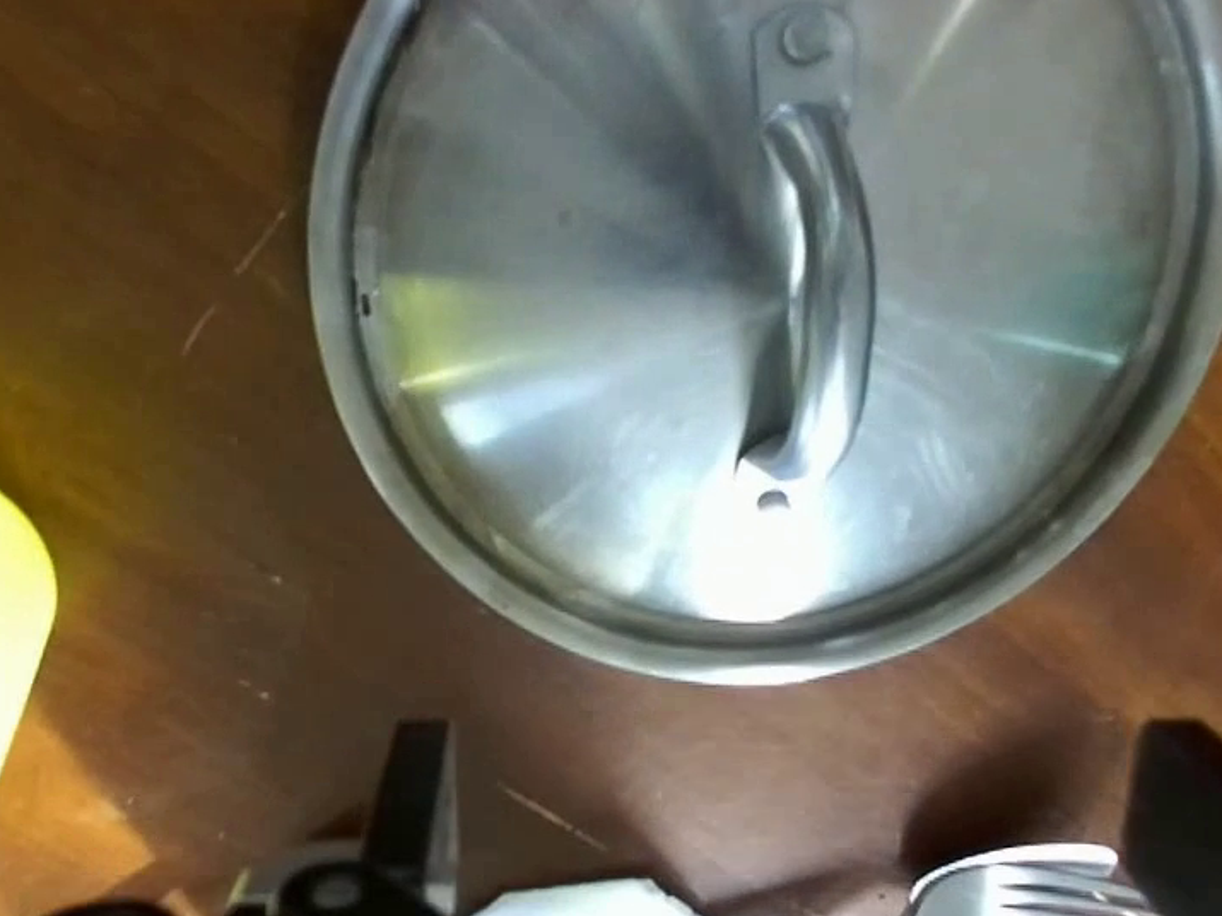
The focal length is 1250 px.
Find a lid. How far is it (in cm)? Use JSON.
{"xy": [776, 262], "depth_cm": 26.6}
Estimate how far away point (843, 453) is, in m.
0.286
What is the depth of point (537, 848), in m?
0.338
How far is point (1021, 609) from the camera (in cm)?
30.8
